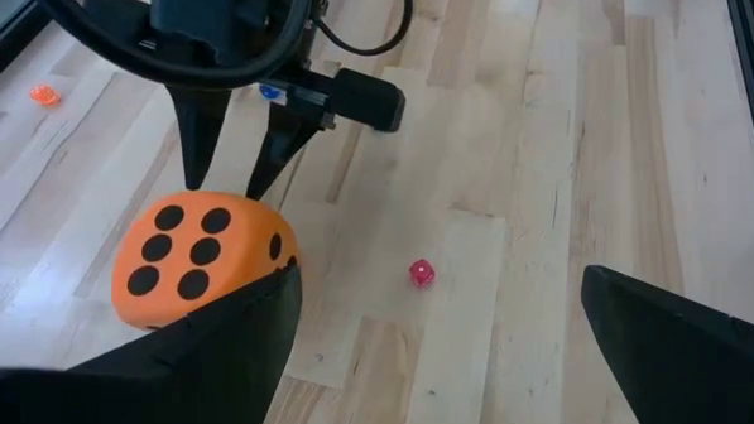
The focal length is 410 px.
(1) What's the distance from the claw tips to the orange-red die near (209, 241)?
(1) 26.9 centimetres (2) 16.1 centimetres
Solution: 2
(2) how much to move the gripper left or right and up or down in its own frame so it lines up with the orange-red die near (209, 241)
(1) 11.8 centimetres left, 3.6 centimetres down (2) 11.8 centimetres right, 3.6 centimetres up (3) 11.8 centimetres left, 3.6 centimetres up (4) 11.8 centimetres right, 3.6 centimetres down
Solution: 1
